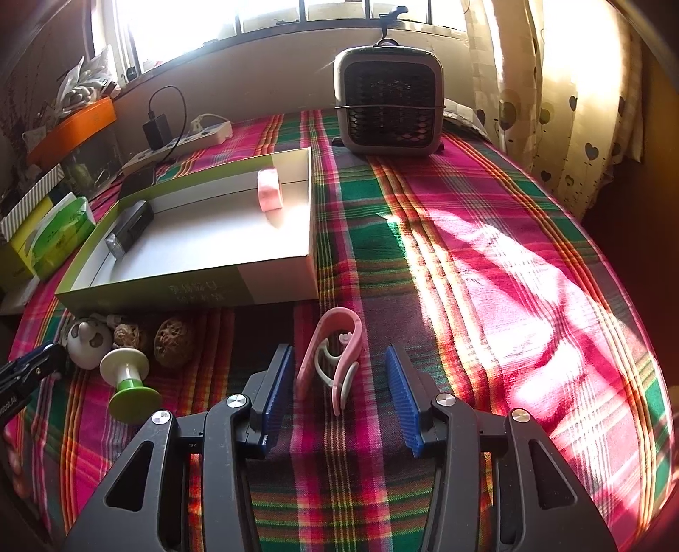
Determine whether the pink roll at pixel (270,189) or the pink clip at pixel (335,361) is closer to the camera.
A. the pink roll
B. the pink clip
B.
which is deeper pixel (226,337) or the small grey fan heater at pixel (388,102)
A. pixel (226,337)
B. the small grey fan heater at pixel (388,102)
B.
Say which is nearer to the lens: pixel (407,214) or pixel (556,325).
A. pixel (407,214)
B. pixel (556,325)
B.
How far away does pixel (338,347) sit from the point where this was shot?
A. 255 millimeters
B. 133 millimeters
B.
Pixel (354,293) or pixel (326,406), farther from camera?
A. pixel (326,406)
B. pixel (354,293)
B.
